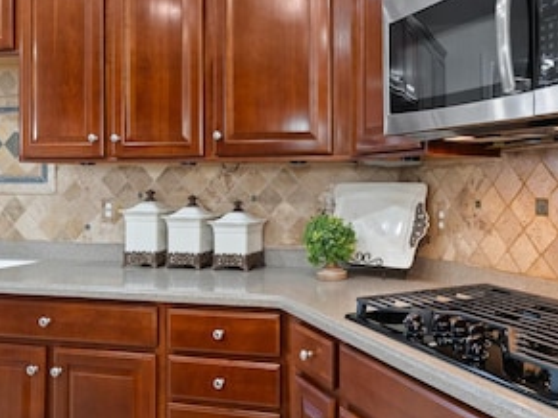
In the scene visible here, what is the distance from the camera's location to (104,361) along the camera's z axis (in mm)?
2281

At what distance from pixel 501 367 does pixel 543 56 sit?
0.61 meters

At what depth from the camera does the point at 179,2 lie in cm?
248

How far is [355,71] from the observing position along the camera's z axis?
2.17m

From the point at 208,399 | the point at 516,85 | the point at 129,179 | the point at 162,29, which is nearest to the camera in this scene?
the point at 516,85

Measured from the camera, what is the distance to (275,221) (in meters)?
2.72

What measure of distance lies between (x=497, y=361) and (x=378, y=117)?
1.11 metres

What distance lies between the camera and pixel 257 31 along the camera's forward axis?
2.35 metres

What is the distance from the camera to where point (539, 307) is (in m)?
1.41

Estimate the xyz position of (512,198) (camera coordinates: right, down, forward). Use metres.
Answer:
(0.75, -0.03, 1.84)

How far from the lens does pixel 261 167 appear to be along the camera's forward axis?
2.75 metres

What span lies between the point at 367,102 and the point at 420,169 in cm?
42

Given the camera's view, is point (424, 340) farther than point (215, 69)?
No

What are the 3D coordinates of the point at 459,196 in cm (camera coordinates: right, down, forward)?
(66, -5, 211)

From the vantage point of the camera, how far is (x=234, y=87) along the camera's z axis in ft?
7.86

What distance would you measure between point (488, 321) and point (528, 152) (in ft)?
2.50

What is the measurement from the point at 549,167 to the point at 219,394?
4.28 ft

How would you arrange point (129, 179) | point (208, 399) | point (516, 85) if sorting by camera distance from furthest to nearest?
point (129, 179) > point (208, 399) > point (516, 85)

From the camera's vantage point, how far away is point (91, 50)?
2.62 m

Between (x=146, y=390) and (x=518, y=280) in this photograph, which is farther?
(x=146, y=390)

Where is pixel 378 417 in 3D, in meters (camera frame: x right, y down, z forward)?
(0.24, 0.49, 1.42)

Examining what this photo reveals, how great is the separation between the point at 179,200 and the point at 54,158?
1.74 feet

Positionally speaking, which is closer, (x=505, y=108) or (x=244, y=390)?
(x=505, y=108)
